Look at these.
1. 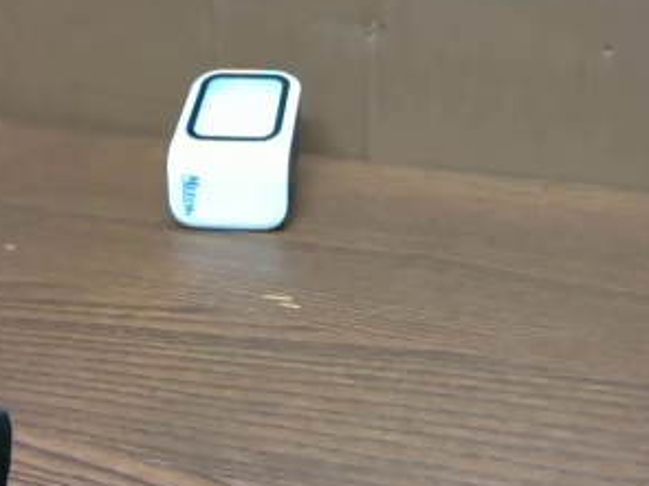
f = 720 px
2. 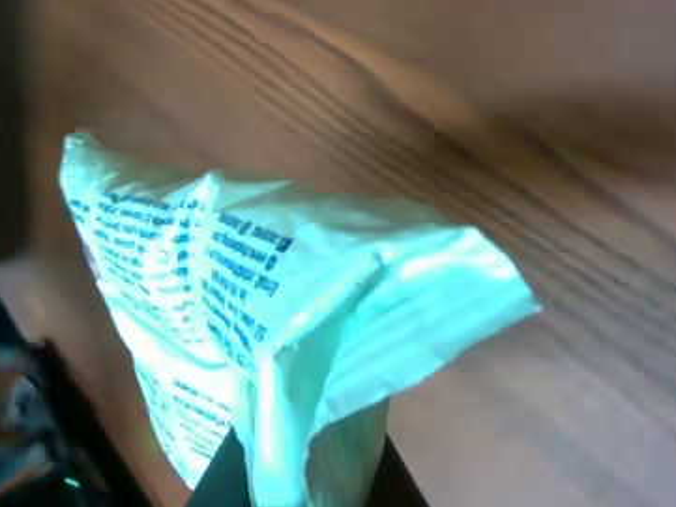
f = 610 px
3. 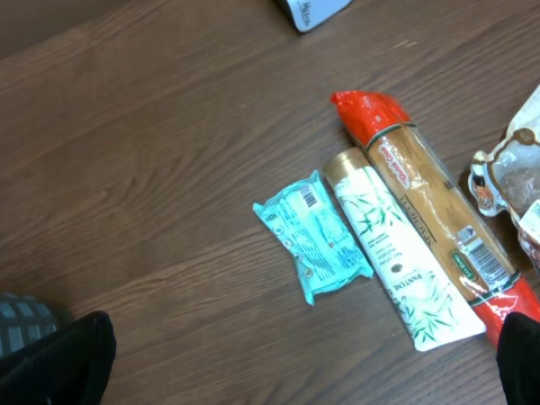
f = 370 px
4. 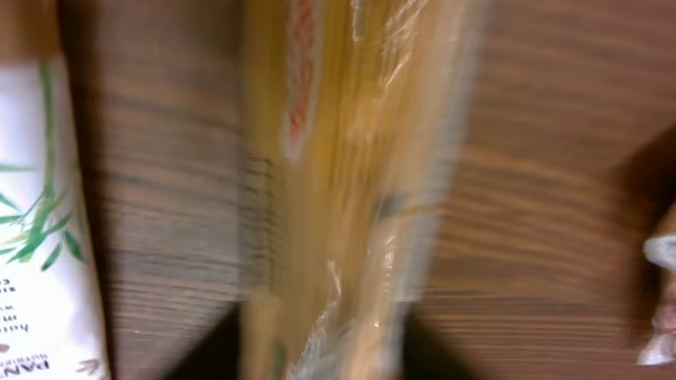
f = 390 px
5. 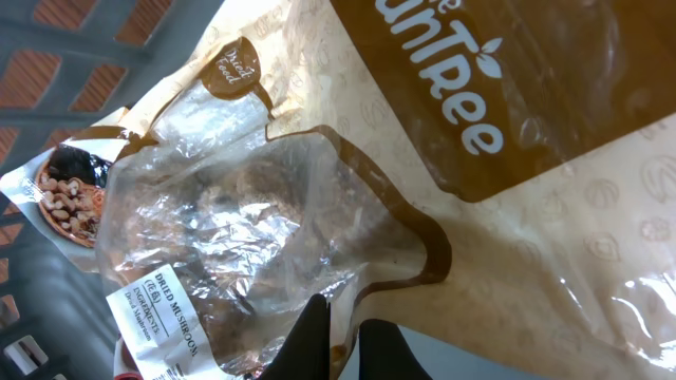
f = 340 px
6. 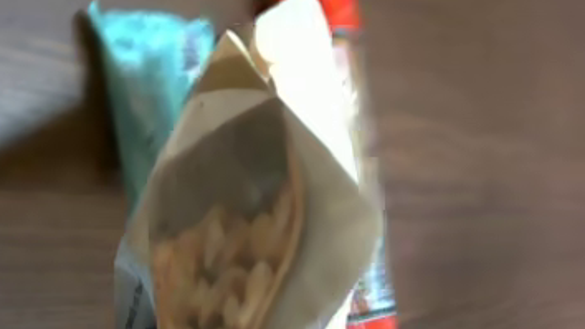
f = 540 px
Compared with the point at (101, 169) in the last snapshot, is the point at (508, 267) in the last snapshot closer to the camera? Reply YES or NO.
NO
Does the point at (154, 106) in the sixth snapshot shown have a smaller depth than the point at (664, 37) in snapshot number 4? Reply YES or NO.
NO
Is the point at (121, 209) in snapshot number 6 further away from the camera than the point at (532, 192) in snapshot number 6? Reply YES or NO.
NO
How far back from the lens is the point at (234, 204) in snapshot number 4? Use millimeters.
161 mm
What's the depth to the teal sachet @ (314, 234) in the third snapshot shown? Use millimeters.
382 mm
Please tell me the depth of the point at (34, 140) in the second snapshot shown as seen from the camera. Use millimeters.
441 mm
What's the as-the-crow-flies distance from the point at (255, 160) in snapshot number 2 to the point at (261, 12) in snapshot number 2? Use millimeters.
58 mm
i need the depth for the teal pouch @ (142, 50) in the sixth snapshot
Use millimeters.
286 mm
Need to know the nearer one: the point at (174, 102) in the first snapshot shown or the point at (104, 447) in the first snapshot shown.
The point at (104, 447) in the first snapshot shown
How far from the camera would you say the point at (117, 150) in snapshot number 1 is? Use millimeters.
683 mm
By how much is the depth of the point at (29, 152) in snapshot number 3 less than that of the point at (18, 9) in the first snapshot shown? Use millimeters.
200 mm
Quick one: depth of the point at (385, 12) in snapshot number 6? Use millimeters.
490 mm
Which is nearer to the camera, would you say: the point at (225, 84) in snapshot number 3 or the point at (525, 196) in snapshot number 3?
The point at (525, 196) in snapshot number 3
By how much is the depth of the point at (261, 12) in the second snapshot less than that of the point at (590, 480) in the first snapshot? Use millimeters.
107 mm
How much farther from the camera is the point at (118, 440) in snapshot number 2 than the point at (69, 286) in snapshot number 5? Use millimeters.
255 mm
